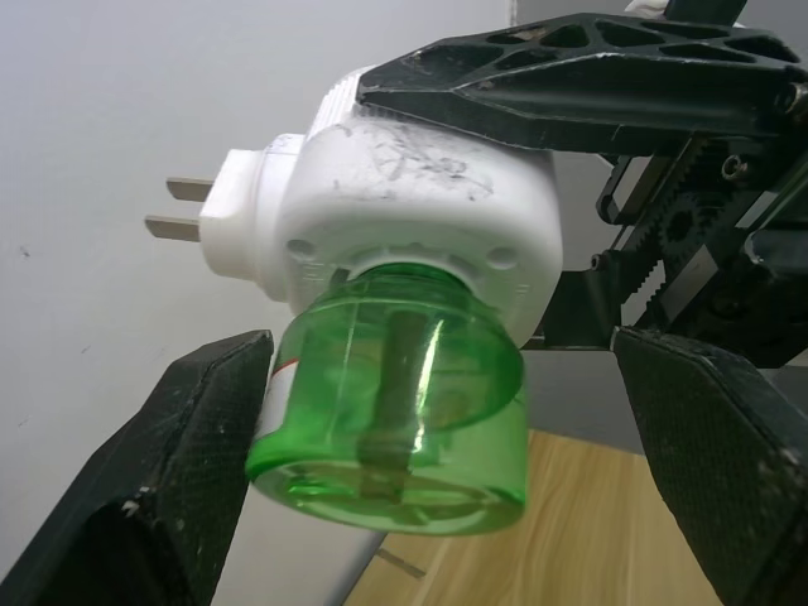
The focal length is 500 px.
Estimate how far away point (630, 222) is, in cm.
12.7
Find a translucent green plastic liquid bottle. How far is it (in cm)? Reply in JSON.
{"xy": [394, 432], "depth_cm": 6.5}
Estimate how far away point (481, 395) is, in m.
0.071
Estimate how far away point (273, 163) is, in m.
0.089
